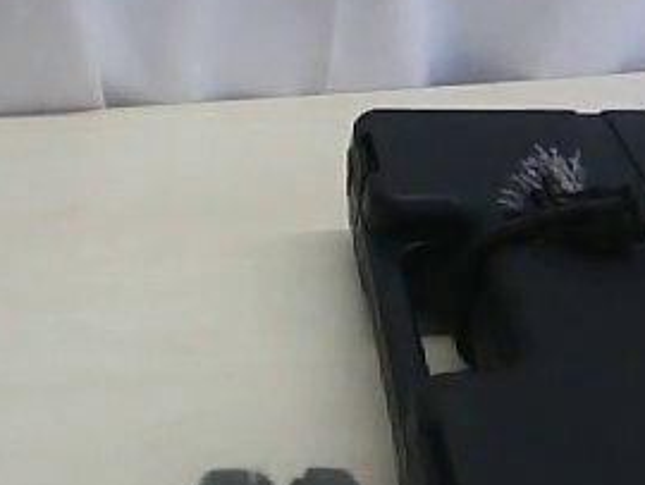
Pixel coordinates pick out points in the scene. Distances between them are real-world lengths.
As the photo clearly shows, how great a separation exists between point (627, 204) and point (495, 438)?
0.125m

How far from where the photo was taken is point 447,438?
0.345 meters

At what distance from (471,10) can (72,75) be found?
0.240m

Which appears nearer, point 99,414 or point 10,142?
point 99,414

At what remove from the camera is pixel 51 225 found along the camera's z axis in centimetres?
56.2

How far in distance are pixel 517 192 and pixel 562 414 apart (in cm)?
11.7

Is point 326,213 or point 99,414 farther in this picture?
point 326,213

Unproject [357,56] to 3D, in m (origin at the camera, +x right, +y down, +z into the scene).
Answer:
(0.020, -0.110, 0.704)

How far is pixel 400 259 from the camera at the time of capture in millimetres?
466

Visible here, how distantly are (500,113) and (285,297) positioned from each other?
0.127 metres

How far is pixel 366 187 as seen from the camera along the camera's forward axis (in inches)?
19.12

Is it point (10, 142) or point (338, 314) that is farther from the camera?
point (10, 142)

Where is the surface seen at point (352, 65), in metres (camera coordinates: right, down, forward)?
(0.018, -0.105, 0.708)

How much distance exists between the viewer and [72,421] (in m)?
0.435

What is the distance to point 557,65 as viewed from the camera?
75.0 cm

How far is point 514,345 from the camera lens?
389mm

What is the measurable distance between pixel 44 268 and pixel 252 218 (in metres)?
0.105

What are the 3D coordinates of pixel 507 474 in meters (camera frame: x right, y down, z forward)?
(0.053, 0.066, 0.333)

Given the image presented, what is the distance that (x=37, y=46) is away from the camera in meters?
0.649

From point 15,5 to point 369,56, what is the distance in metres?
0.206

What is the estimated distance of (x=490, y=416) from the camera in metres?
0.354
